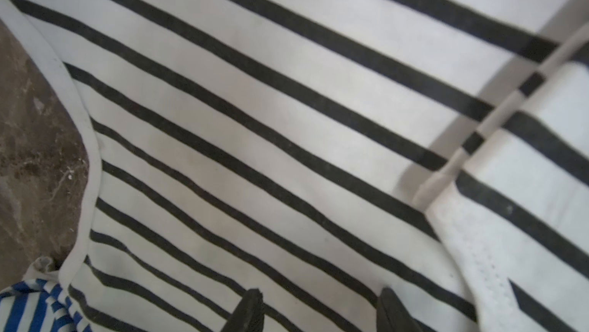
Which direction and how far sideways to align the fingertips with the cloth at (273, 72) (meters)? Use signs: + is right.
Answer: -0.016
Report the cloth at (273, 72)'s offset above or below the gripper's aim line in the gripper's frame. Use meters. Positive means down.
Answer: -0.072
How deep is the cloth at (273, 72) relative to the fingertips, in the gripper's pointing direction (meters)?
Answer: 0.028
